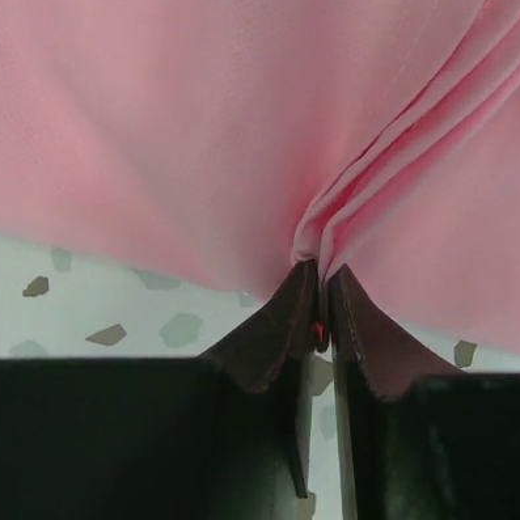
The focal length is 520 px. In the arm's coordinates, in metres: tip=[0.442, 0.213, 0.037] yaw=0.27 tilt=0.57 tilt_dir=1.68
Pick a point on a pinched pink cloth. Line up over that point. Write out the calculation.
Pinched pink cloth: at (463, 94)
Where the gripper would land: (321, 275)
Error right in the picture ~ 0.040 m
Error up in the picture ~ 0.050 m
Picture right, in the arm's axes = (cos(yaw), sin(yaw)) = (cos(0.27), sin(0.27)) = (0.964, 0.267)
Picture up, in the arm's axes = (-sin(yaw), cos(yaw)) = (-0.267, 0.964)
Move = error right * picture right + error up * picture up = 0.040 * (0.964, 0.267) + 0.050 * (-0.267, 0.964) = (0.025, 0.059) m
Goal = tip + move = (0.442, 0.213) + (0.025, 0.059) = (0.467, 0.272) m
Length of the move = sqrt(0.025**2 + 0.059**2) = 0.064 m
Lined up before the move (within 0.02 m)? 0.064 >= 0.02, so no
